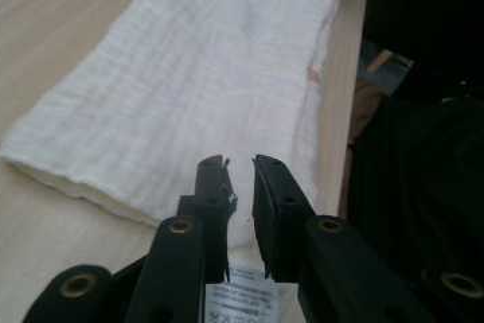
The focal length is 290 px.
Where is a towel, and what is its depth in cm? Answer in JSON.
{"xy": [192, 88], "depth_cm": 17.7}
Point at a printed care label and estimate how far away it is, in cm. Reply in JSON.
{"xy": [241, 300], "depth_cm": 12.5}
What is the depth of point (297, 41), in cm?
23.0
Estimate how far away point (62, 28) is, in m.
0.17
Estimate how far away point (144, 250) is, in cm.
12.5
